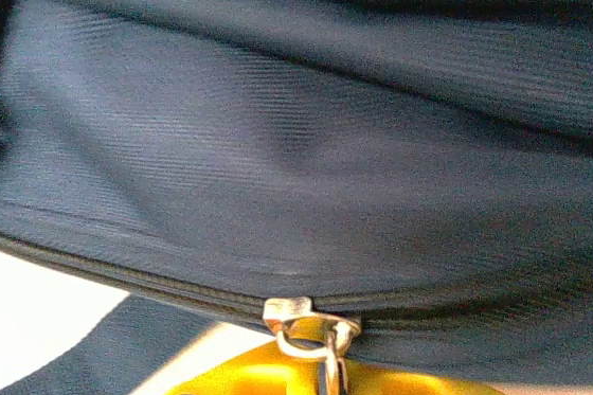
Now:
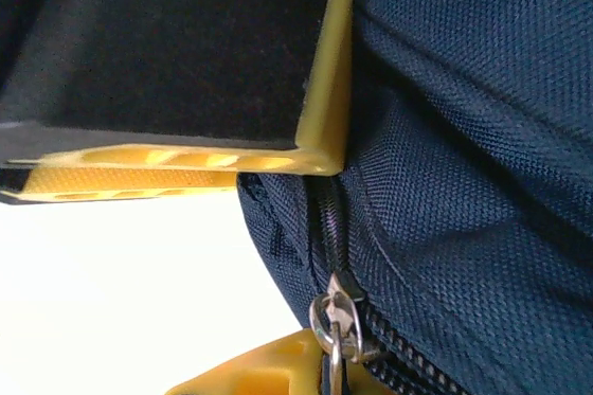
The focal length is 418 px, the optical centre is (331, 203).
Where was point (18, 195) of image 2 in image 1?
out of view
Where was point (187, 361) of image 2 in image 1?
out of view
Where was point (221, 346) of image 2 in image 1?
out of view
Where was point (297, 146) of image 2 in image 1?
out of view
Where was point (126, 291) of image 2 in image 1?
out of view
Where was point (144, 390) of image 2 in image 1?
out of view
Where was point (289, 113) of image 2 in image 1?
out of view
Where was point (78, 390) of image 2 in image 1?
out of view
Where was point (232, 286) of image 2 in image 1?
out of view
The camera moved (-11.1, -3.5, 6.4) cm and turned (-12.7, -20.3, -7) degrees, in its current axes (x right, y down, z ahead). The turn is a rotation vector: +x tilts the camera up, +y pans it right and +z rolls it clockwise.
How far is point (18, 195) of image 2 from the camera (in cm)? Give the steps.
In image 1: out of view, so can't triangulate
Estimated depth ≈ 8.2 cm
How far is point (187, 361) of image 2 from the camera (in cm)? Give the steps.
In image 1: out of view, so can't triangulate
Estimated depth ≈ 14.6 cm
